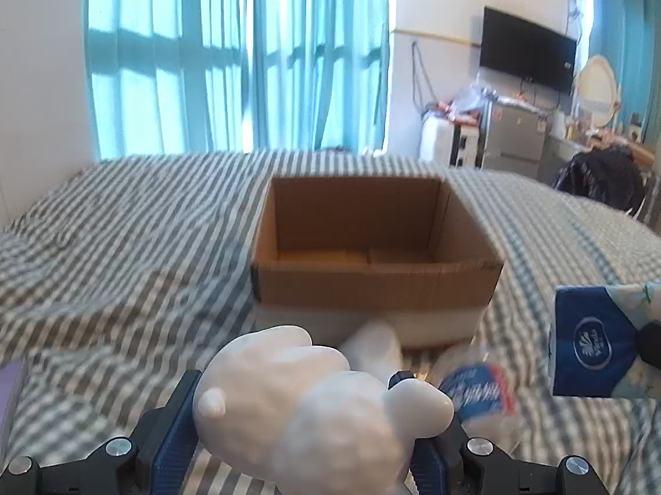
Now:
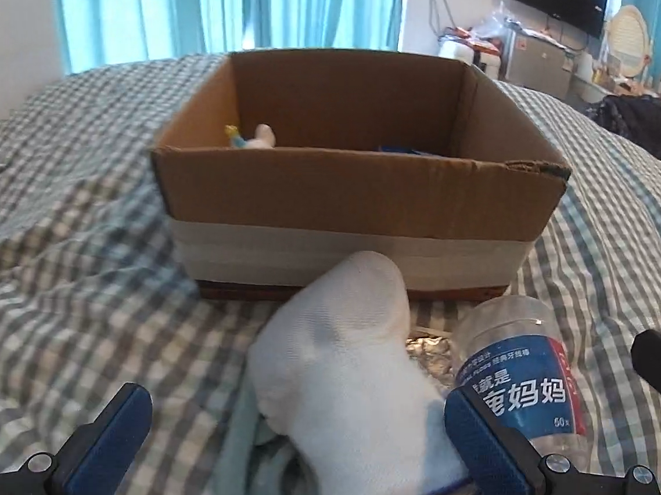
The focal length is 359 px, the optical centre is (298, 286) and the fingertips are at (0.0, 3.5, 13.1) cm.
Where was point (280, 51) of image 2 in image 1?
[309, 179]
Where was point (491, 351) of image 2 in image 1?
[456, 381]
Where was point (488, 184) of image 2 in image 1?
[450, 278]
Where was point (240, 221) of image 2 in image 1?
[305, 308]
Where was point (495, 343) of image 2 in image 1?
[459, 373]
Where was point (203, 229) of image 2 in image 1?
[280, 313]
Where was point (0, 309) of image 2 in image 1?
[109, 365]
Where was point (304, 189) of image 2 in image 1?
[345, 290]
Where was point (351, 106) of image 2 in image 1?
[359, 218]
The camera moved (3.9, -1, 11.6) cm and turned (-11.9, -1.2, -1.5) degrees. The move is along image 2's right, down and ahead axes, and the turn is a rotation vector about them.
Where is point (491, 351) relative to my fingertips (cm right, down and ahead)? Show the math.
In image 1: (456, 381)
Lens distortion: too large to triangulate
Depth ≈ 13.9 cm
Right of the camera ≈ 8.5 cm
Down from the camera ≈ 2.9 cm
Offset = (right, down, depth) - fingertips = (8.5, 2.9, 13.9) - (0.0, 3.5, 13.1) = (8.5, -0.6, 0.8) cm
Would closing now pinch that exact spot? no
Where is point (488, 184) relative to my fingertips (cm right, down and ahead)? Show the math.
In image 1: (450, 278)
Lens distortion: too large to triangulate
Depth ≈ 14.3 cm
Right of the camera ≈ 8.7 cm
Down from the camera ≈ -4.7 cm
Offset = (right, down, depth) - fingertips = (8.7, -4.7, 14.3) - (0.0, 3.5, 13.1) = (8.7, -8.2, 1.2) cm
Would closing now pinch that exact spot? no
